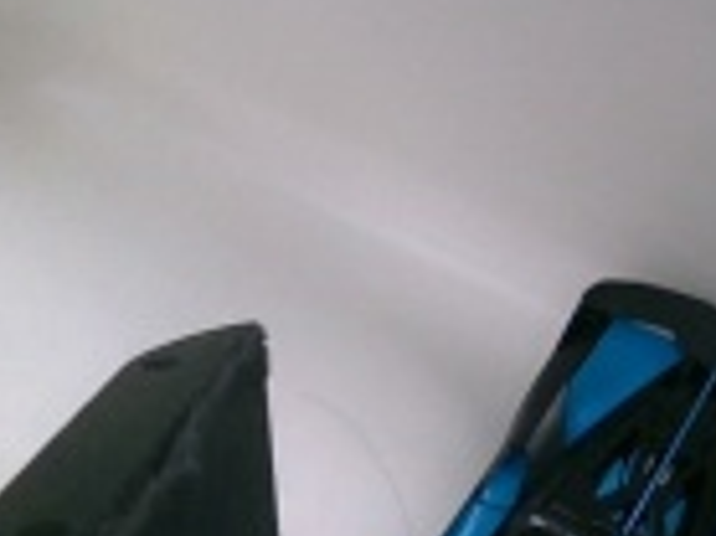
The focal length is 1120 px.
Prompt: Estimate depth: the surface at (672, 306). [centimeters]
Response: 24.7

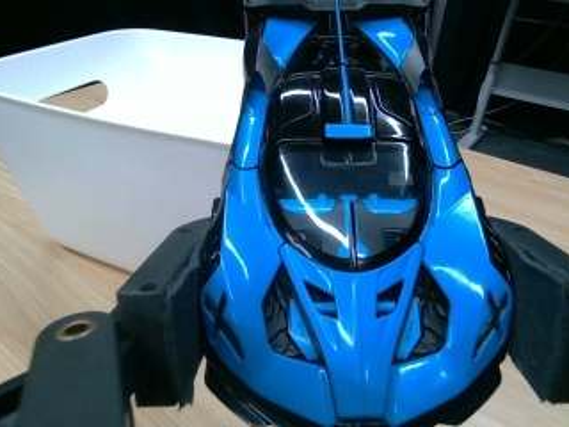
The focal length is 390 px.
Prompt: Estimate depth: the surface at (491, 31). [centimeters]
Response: 182.0

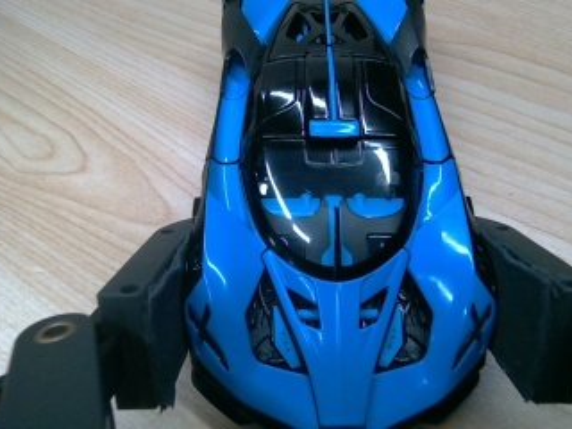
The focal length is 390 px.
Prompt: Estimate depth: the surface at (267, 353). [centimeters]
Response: 6.7

